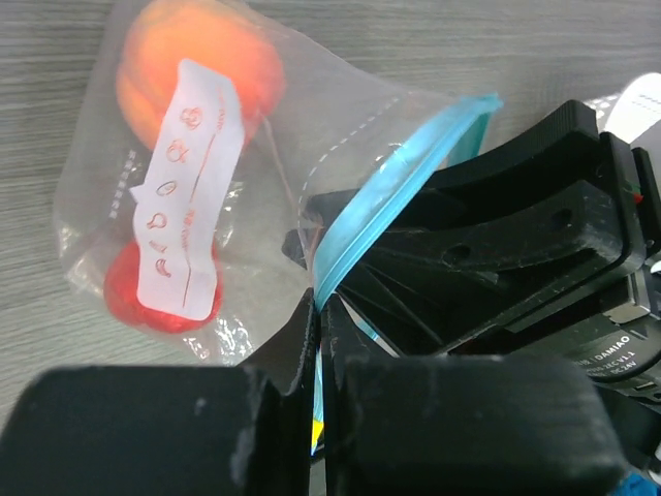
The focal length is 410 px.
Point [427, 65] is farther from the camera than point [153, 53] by 12.1 centimeters.
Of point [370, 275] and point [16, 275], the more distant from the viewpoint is point [16, 275].
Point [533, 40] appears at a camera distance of 37.2 centimeters.
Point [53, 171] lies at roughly 21.1 centimeters from the camera.
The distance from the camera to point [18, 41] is 19.3 centimeters.
